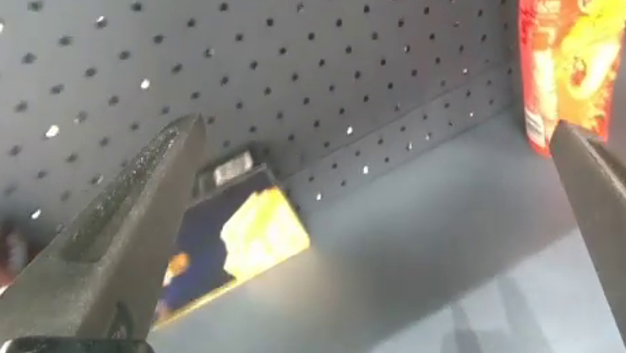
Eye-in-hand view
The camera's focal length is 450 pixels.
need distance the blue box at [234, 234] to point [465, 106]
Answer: 25.3 cm
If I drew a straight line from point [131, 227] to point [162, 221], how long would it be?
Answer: 1.4 cm
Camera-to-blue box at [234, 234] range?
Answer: 37.0 cm
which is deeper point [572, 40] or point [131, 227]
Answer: point [572, 40]
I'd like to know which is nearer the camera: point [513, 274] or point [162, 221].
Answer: point [162, 221]
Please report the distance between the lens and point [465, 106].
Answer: 43.2 cm
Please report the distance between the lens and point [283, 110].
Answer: 36.8 cm
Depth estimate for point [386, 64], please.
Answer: 37.6 cm
